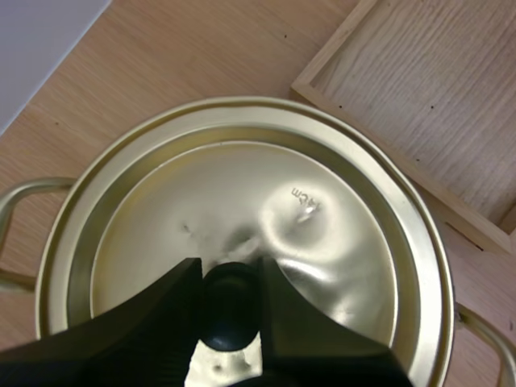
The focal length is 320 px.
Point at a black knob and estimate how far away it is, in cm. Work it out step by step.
Pixel: (230, 310)
Edges: (230, 262), (230, 351)
Size in the image = 351 - 262 = 89 px
Actual size ≈ 3.3 cm
Depth = focal length × actual size / size in the image = 320 × 3.3 / 89 = 11.9 cm
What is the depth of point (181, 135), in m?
0.136
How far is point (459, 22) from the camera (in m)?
0.201
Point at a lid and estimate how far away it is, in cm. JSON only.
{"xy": [322, 243], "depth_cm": 13.5}
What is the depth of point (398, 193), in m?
0.127
